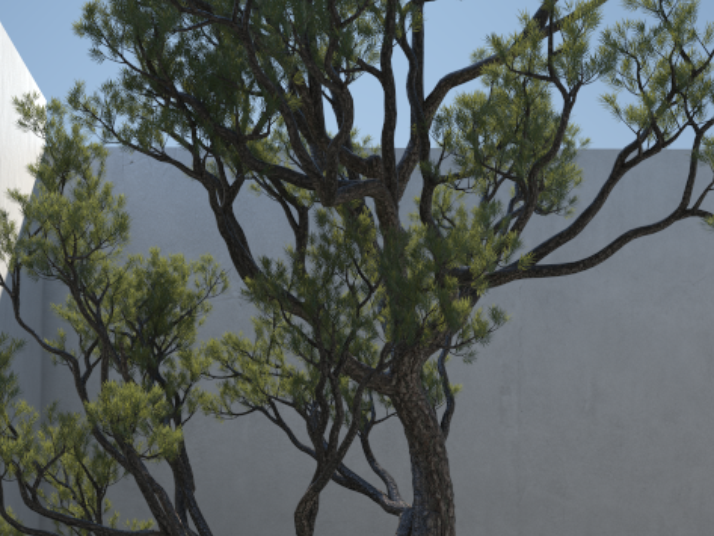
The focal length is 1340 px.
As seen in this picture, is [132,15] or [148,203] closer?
[132,15]

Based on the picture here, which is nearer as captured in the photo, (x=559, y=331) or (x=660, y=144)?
(x=660, y=144)

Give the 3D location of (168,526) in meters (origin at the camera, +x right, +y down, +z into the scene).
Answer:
(-0.54, 0.74, 3.78)

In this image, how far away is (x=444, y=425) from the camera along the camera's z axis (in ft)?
14.5

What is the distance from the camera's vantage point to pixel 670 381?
7245 millimetres

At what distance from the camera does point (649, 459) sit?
7178 mm

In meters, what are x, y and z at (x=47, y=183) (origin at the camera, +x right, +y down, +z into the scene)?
(-0.96, -0.27, 4.18)

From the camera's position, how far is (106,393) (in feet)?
11.5

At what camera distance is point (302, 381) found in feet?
12.3

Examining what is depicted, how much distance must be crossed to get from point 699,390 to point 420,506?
11.3 ft

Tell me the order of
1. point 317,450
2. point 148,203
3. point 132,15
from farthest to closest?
point 148,203 > point 317,450 > point 132,15

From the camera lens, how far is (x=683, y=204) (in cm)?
345

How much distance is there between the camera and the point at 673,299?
731cm

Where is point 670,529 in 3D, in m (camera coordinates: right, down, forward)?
(1.65, 1.37, 7.13)

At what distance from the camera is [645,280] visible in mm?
7316

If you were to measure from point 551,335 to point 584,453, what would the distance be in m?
0.64

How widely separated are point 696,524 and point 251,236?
110 inches

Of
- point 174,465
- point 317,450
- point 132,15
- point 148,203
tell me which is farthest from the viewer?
point 148,203

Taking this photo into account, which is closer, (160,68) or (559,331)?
(160,68)

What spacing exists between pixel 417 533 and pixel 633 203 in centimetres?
365

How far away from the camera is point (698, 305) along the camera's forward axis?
732 cm

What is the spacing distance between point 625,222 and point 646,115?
3.98 metres

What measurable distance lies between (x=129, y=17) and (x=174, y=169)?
3824 millimetres
